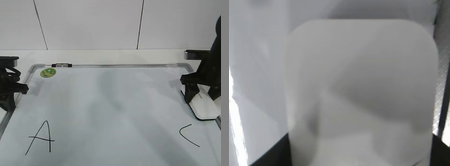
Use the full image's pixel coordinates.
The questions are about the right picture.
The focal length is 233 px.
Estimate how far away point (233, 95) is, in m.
0.132
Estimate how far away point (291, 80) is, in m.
0.087
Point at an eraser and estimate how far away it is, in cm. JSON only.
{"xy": [361, 86], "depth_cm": 8.5}
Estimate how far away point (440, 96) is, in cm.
12.4
